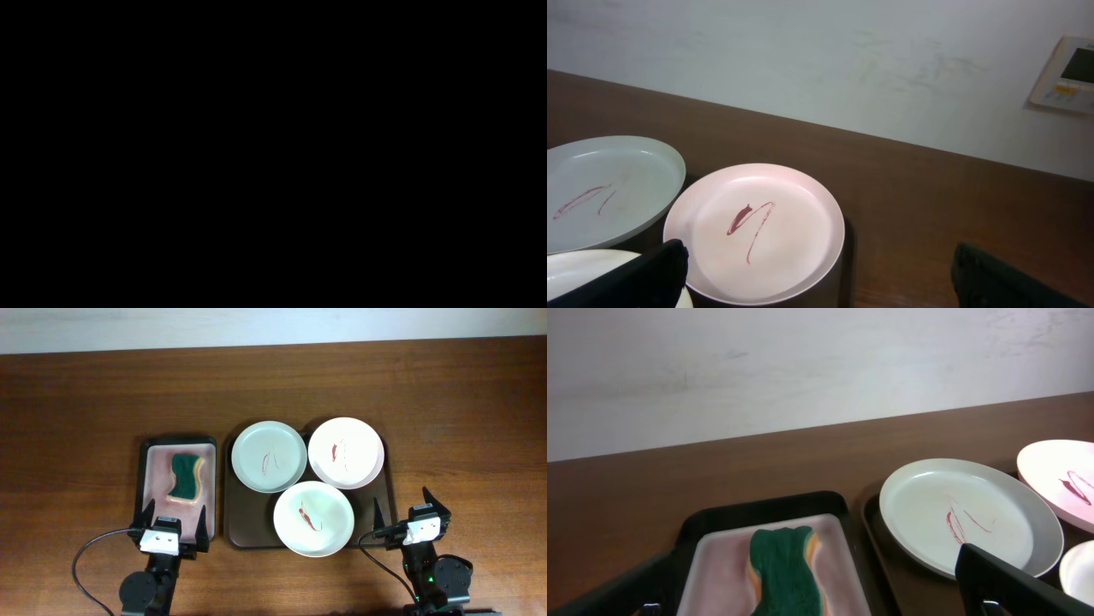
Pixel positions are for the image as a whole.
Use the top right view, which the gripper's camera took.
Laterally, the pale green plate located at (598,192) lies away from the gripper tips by 0.261 m to the left.
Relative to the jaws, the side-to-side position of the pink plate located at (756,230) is 0.070 m to the left.
